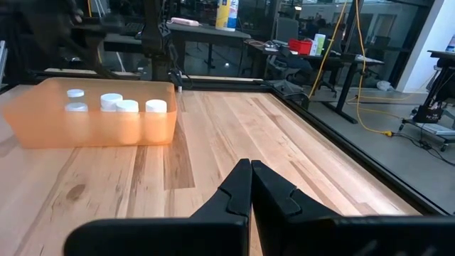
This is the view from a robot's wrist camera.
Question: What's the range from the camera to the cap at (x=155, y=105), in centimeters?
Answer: Approximately 41.7 cm.

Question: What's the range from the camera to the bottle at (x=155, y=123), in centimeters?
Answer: Approximately 40.2 cm.

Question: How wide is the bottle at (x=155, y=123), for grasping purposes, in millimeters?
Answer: Something like 37 mm.

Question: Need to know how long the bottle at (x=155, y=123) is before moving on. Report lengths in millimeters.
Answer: It's about 80 mm long.

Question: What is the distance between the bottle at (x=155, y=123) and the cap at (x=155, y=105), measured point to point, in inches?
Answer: roughly 1.4 in

